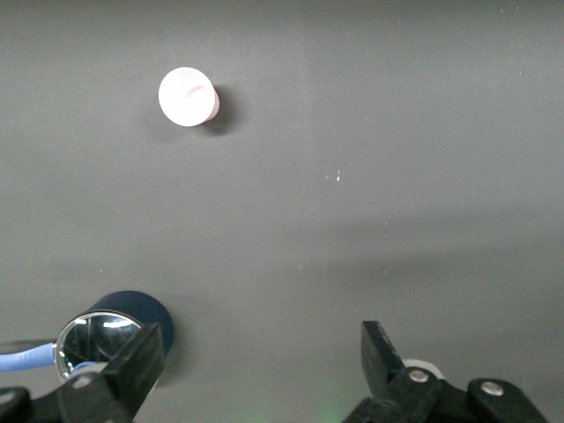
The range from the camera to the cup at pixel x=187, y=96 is 0.481m.
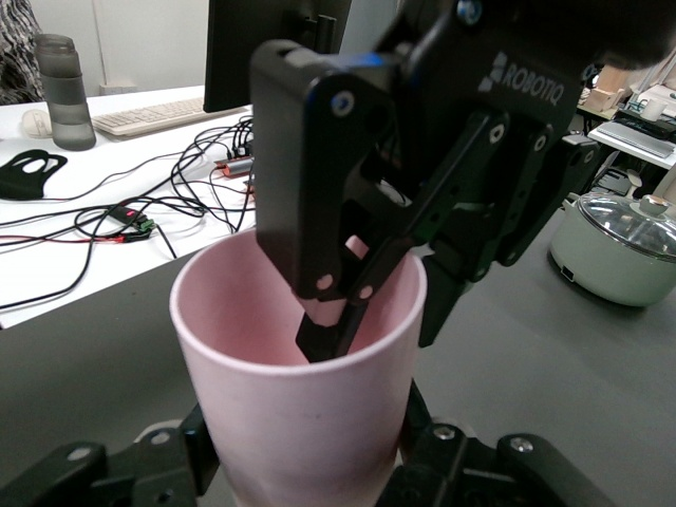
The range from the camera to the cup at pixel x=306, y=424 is 0.087m.
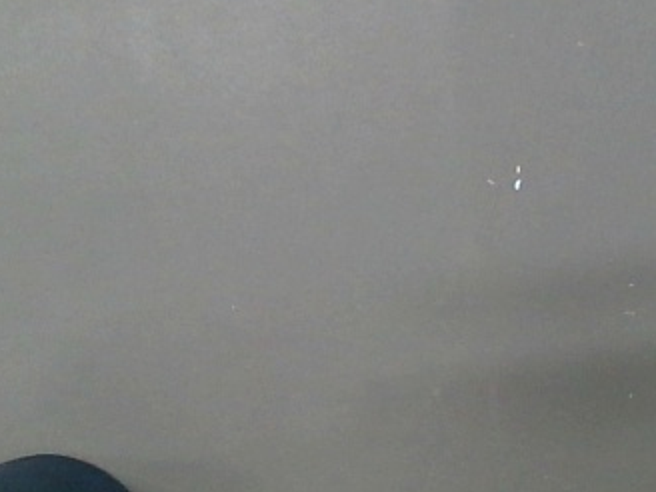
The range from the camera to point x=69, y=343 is 0.607m.
